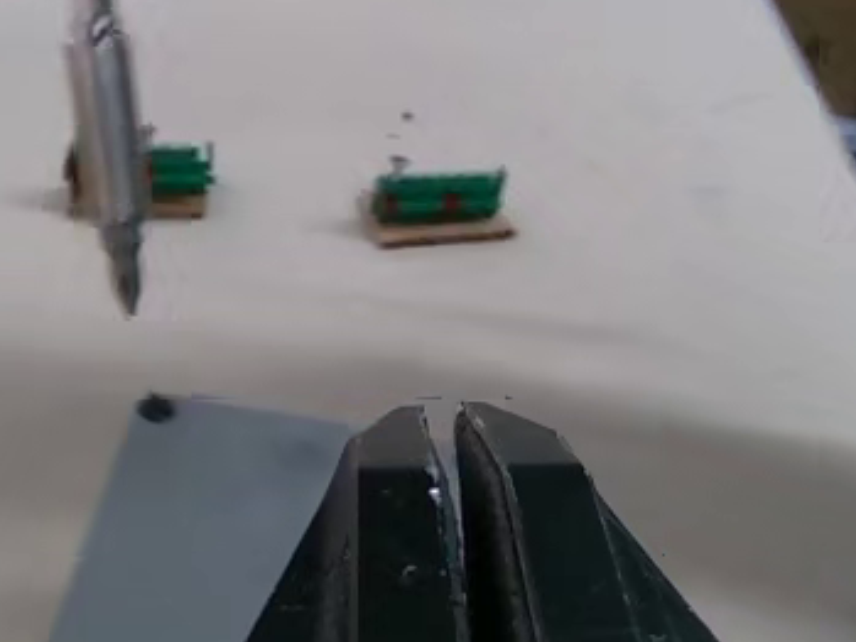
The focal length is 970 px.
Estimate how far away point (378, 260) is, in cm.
31.7
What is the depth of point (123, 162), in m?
0.14
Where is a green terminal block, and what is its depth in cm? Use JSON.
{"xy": [437, 199], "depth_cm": 33.2}
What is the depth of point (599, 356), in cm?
29.9
